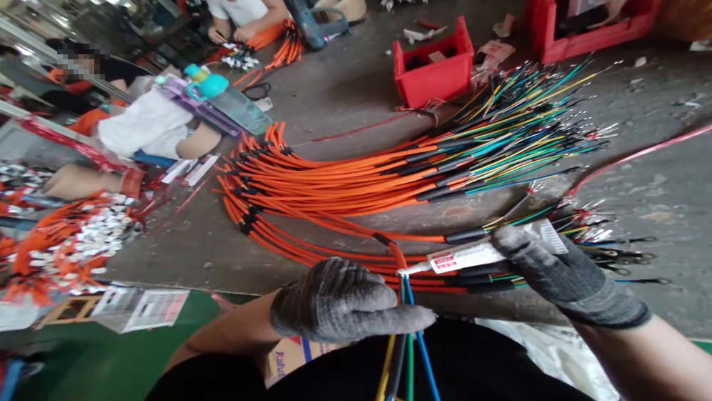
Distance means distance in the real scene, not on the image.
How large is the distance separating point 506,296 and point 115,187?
1557mm

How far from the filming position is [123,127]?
0.76 meters

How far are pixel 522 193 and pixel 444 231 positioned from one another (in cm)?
16.2

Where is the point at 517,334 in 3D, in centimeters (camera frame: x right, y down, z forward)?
(26.1, 28.7, 32.1)

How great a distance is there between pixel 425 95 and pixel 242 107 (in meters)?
0.57

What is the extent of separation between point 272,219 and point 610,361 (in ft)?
2.06

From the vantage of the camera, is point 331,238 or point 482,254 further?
point 331,238

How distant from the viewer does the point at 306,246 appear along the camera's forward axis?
1.654 feet

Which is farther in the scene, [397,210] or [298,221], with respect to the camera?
[298,221]

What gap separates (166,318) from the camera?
4.849 ft

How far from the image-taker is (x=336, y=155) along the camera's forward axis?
0.61 meters

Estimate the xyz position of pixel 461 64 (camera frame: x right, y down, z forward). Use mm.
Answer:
(219, -365, 505)

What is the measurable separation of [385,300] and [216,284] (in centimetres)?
59.8

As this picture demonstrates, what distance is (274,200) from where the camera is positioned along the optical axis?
0.56 meters

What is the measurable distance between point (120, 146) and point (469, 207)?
3.669ft

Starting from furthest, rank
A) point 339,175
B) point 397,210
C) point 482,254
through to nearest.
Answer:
point 339,175, point 397,210, point 482,254

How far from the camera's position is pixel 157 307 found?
1.45m

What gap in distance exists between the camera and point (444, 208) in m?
0.43

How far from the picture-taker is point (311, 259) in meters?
0.47

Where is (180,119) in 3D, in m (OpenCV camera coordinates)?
(-0.607, -0.364, 0.846)

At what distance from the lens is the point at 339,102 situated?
756 mm

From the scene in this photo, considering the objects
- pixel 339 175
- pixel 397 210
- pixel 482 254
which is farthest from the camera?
pixel 339 175
